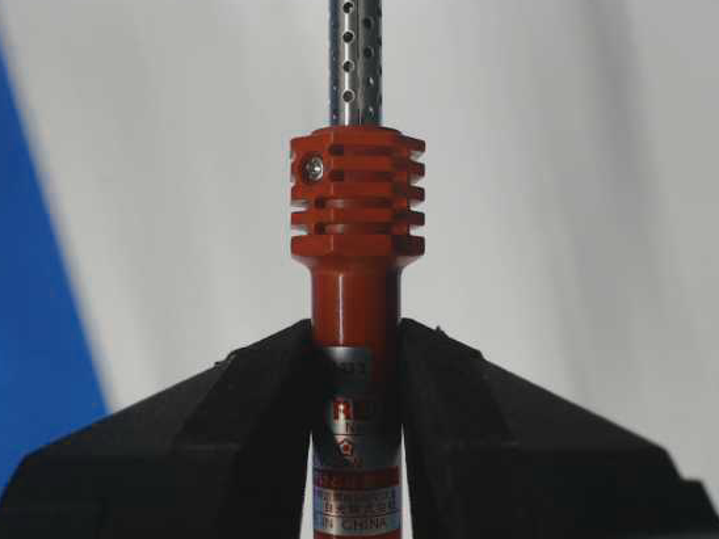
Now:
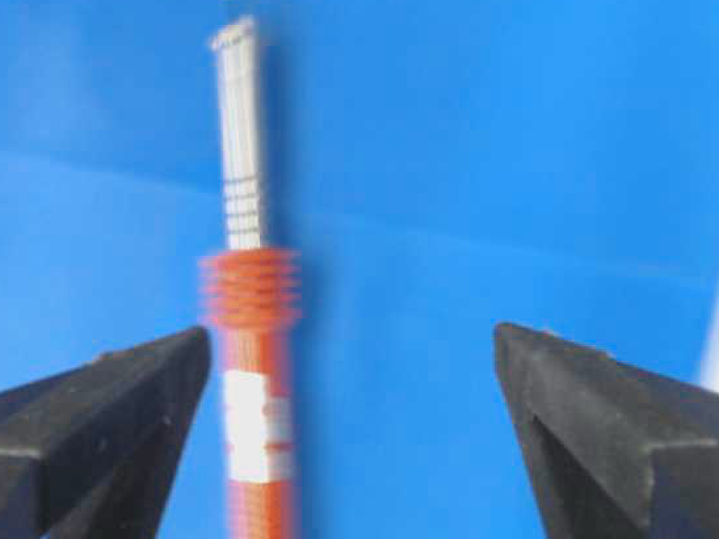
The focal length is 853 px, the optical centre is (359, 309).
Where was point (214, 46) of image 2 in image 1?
out of view
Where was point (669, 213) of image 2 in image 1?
out of view
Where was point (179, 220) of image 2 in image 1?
out of view
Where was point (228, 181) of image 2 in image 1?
out of view
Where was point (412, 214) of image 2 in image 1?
out of view
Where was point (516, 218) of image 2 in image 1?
out of view
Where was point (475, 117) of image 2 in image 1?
out of view
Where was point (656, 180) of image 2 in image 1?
out of view
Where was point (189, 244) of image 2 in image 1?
out of view
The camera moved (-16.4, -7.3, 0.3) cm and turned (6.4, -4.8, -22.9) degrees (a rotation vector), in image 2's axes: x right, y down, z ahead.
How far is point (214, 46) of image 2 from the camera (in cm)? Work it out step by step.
In image 1: out of view, so can't triangulate
Estimated depth ≈ 28.2 cm
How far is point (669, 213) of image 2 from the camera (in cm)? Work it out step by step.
In image 1: out of view, so can't triangulate
Estimated depth ≈ 27.2 cm
